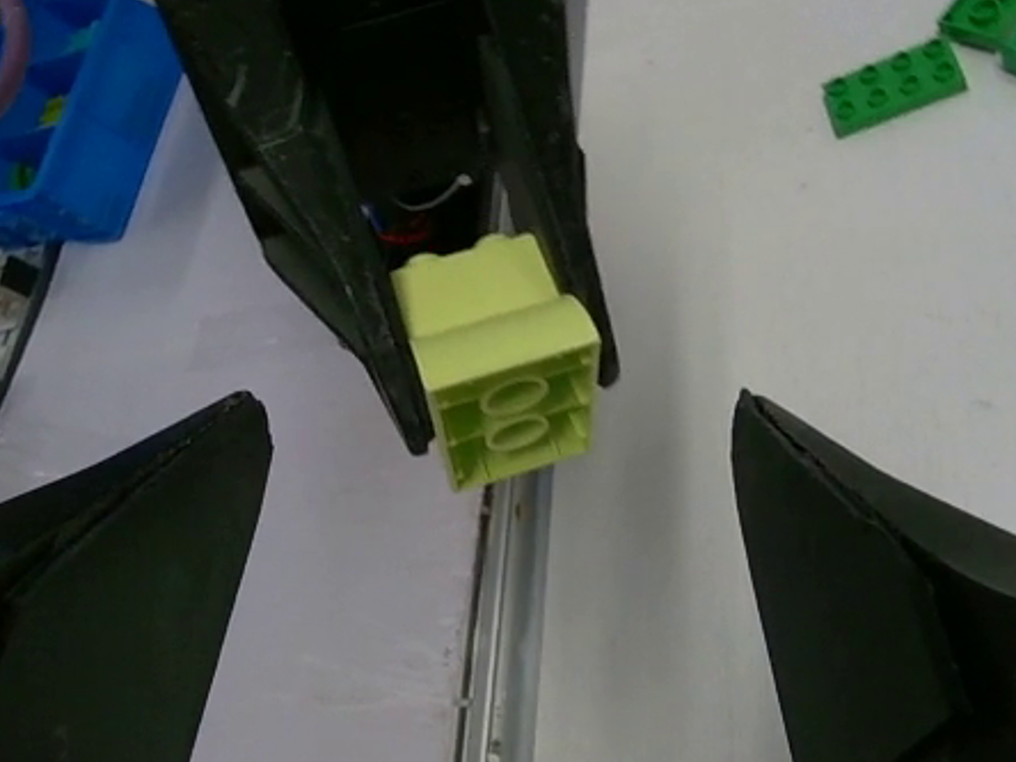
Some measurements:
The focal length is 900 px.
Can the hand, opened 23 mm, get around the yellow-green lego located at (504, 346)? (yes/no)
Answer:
No.
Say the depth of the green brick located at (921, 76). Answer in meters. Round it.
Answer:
Approx. 0.44 m.
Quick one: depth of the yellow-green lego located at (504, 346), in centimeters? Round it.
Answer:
Approx. 17 cm.
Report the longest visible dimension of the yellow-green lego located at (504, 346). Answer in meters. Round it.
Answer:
Approx. 0.05 m.
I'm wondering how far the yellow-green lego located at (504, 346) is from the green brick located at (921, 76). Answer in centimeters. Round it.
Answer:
Approx. 36 cm.
